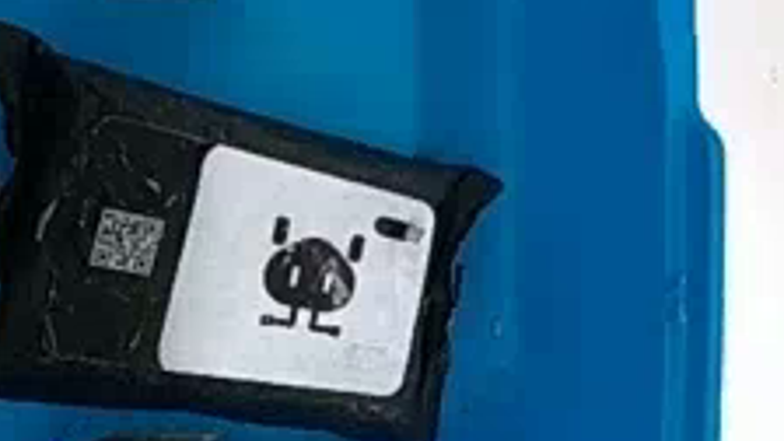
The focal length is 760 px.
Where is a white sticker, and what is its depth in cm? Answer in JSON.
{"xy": [295, 306], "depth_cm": 19.8}
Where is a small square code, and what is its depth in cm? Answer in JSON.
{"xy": [131, 232], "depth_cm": 17.3}
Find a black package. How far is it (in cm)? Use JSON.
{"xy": [229, 246], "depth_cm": 18.7}
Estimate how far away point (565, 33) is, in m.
0.25
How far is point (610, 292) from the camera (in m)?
0.23
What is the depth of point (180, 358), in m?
0.18
